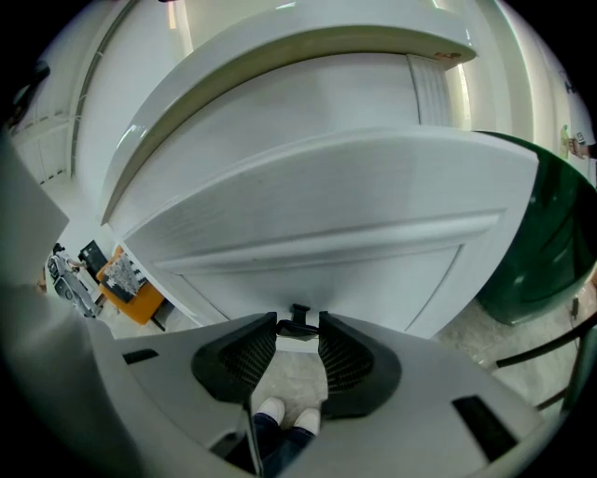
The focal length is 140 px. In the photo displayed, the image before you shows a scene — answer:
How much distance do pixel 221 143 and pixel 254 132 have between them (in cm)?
4.7

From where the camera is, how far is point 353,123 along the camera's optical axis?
0.11 metres

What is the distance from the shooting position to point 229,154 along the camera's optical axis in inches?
5.82

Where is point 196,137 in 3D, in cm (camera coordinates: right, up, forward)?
(-13.6, 14.1, 13.3)

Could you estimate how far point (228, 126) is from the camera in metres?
0.13

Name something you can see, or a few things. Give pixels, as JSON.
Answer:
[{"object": "small black handle", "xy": [299, 323]}, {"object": "white shoes", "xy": [271, 407]}]

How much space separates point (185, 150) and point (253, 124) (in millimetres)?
113

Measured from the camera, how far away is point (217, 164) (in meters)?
0.16

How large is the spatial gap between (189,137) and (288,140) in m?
0.14

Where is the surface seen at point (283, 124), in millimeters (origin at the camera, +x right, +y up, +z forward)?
(-18, 129, 123)

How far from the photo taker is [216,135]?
0.435ft

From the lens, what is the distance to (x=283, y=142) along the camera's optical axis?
0.14 metres

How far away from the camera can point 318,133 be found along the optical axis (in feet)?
0.41

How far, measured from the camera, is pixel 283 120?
120mm
